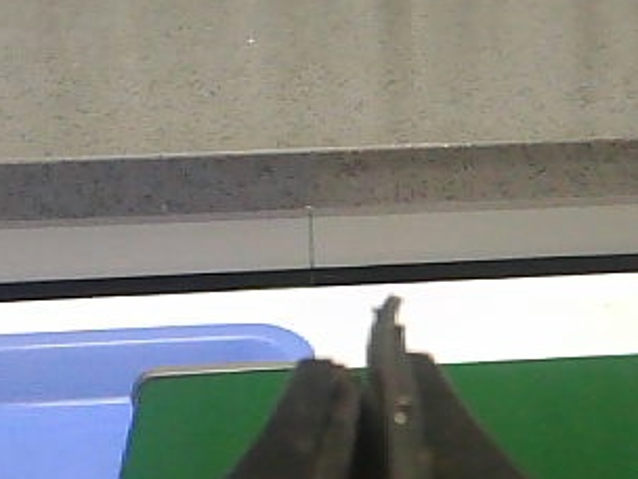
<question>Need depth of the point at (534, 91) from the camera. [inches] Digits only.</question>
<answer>25.9</answer>
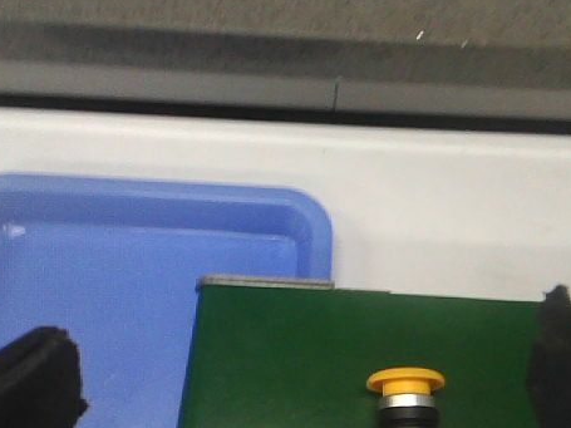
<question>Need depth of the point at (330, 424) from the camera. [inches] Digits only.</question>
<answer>12.1</answer>
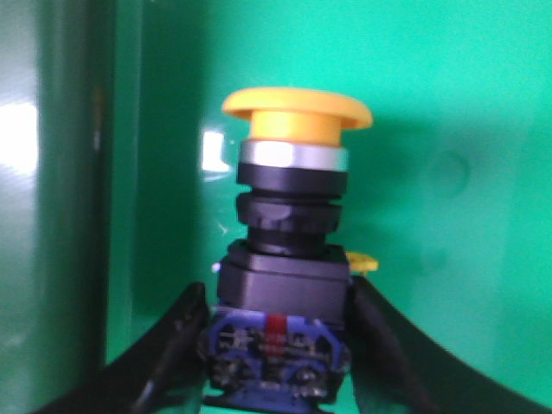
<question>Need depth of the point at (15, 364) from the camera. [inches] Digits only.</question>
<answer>3.5</answer>
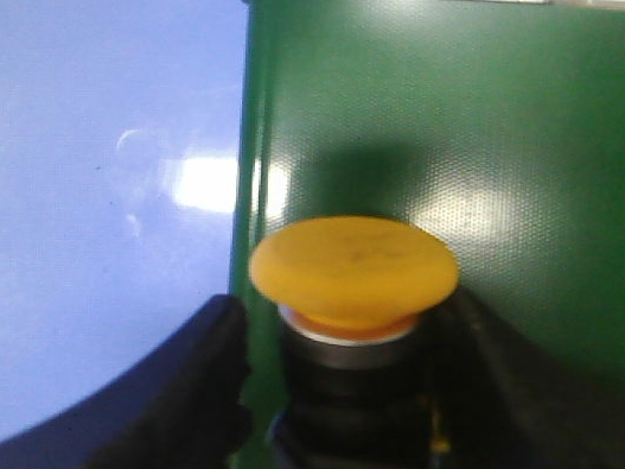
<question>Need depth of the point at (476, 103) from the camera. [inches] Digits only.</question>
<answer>5.8</answer>
